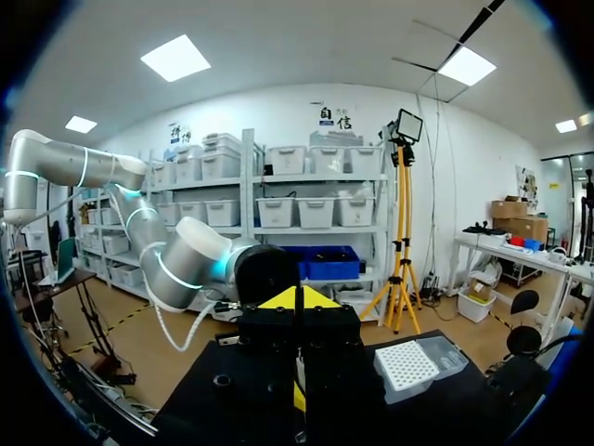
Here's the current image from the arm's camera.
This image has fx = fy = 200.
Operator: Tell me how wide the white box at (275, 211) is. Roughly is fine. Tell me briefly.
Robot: The white box at (275, 211) has a width of 0.3 meters.
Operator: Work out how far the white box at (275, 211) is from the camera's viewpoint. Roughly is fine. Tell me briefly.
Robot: The white box at (275, 211) is at a depth of 1.5 meters.
